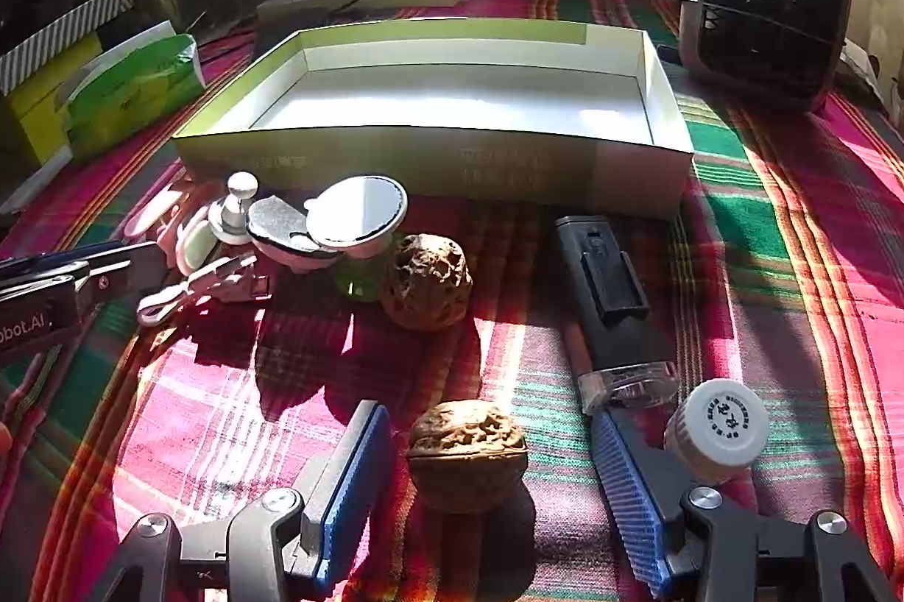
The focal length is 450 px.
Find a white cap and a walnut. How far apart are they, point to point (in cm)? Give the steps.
White cap: pixel (716, 432), depth ~ 10.4 cm
Walnut: pixel (467, 452), depth ~ 9.9 cm
Difference across the image ~ 6.4 cm
Depth difference = 10.4 - 9.9 = 0.5 cm
Straight-line distance = sqrt(difference across the image**2 + depth difference**2) = sqrt(6.4**2 + 0.5**2) = 6.4 cm
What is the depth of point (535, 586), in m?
0.098
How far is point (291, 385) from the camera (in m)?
0.137
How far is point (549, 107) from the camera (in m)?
0.238
